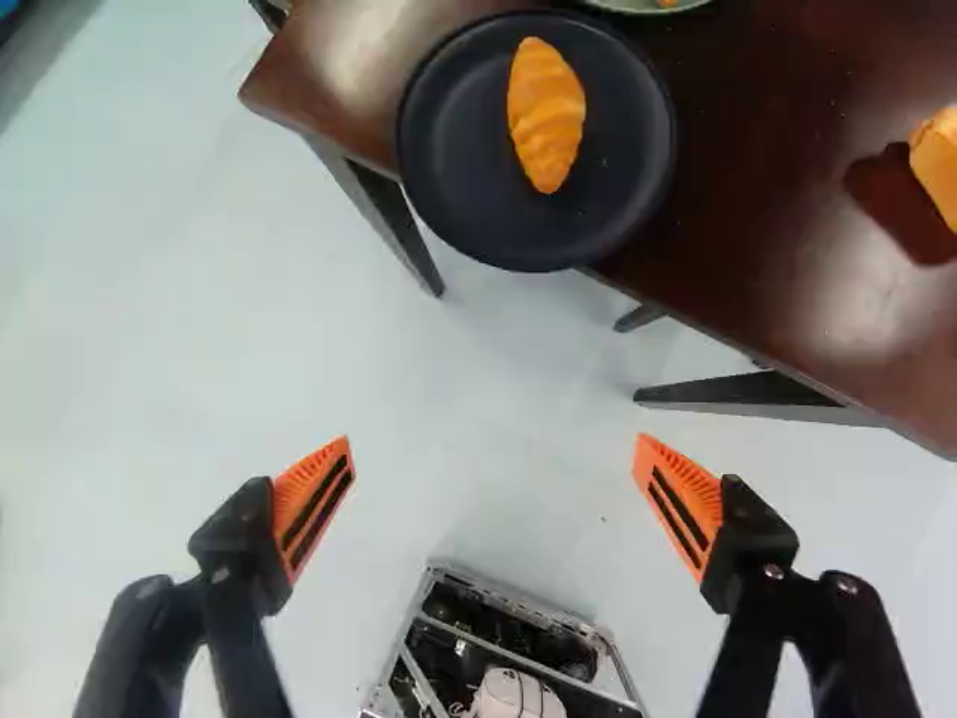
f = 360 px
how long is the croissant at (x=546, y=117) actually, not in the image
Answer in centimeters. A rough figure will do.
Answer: 13 cm
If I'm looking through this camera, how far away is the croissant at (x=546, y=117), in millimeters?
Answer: 290 mm
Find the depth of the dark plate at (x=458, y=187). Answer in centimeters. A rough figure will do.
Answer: 33 cm
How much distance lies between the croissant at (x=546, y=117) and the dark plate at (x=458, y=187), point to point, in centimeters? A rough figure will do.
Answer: 9 cm
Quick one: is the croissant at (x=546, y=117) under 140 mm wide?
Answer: yes
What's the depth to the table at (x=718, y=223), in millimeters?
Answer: 331 mm
